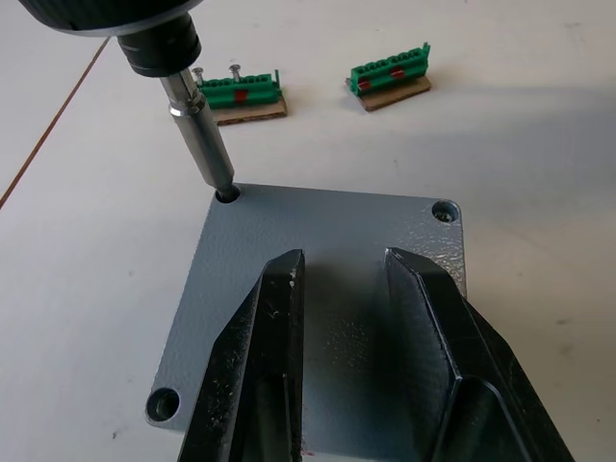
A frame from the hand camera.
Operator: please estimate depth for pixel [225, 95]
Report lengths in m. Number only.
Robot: 0.212
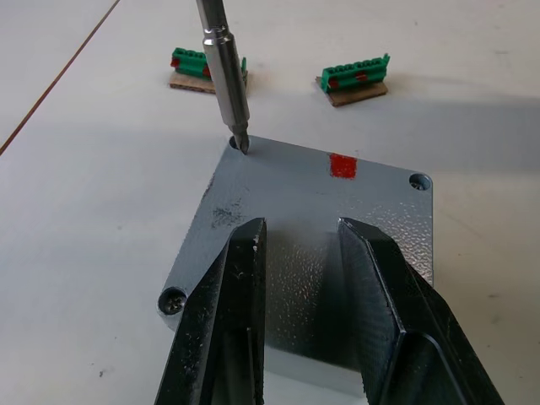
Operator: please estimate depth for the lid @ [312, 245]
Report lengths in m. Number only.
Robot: 0.103
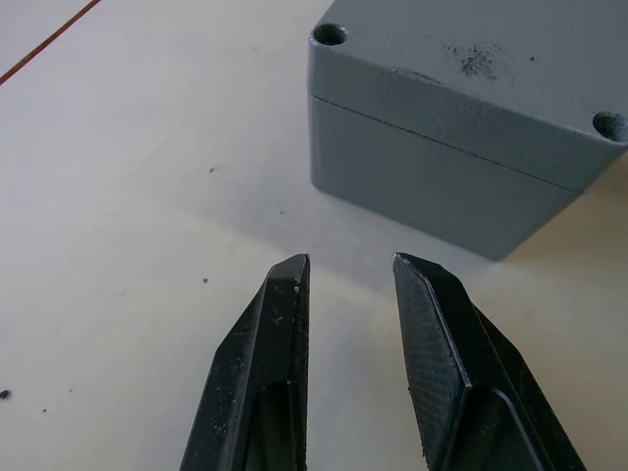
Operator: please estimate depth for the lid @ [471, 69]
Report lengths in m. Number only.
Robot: 0.085
